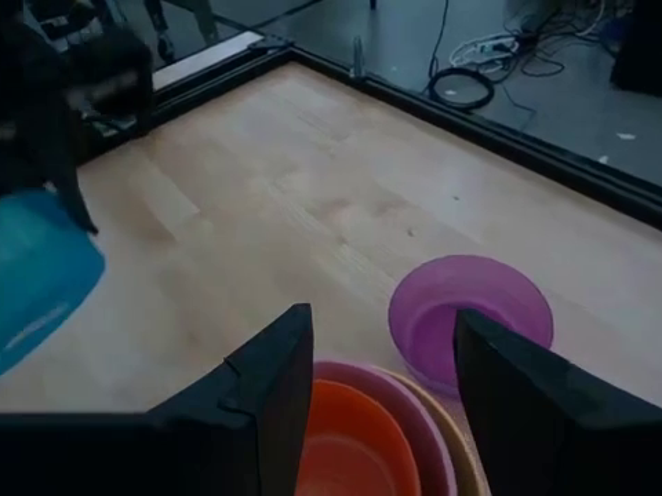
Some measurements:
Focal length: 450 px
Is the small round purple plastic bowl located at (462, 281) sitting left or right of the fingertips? Right.
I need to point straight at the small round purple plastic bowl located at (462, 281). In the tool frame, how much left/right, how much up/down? 3.9 in right / 4.1 in down.
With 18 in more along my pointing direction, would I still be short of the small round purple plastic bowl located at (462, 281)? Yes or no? no
